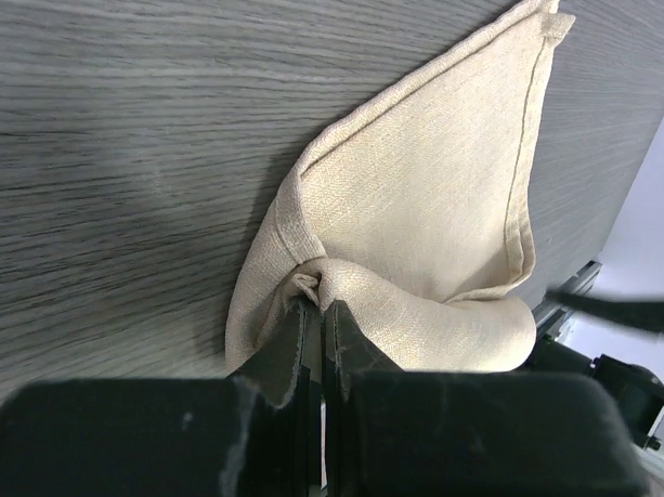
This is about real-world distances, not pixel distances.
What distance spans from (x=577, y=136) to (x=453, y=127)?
0.21 meters

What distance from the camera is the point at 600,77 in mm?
322

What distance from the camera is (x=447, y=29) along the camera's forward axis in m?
0.16

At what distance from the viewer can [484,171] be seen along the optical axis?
0.23 metres

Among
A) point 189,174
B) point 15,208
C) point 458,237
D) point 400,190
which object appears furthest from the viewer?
point 458,237

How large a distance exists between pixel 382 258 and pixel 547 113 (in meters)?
0.17

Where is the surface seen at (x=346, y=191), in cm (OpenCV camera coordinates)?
(0.5, -2.1, 15.3)

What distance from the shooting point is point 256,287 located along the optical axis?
0.13 metres

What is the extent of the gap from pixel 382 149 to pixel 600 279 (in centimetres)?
73.0

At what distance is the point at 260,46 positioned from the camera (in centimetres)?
10.8

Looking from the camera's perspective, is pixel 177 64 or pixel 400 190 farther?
pixel 400 190

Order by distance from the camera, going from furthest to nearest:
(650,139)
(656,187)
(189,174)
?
(656,187)
(650,139)
(189,174)

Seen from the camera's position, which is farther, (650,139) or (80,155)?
(650,139)

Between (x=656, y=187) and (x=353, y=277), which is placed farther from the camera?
(x=656, y=187)

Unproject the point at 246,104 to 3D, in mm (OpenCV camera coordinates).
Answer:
(-22, -38, 111)

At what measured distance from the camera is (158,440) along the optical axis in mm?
30

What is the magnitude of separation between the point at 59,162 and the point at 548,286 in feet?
1.69

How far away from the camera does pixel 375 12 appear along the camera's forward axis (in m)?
0.13

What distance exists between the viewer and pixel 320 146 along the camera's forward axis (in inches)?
5.27

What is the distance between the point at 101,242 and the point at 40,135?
0.03 m

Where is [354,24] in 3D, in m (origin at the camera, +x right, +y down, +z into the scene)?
(0.007, -0.067, 0.127)

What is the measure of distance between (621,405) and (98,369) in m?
0.51

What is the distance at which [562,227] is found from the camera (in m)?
0.43
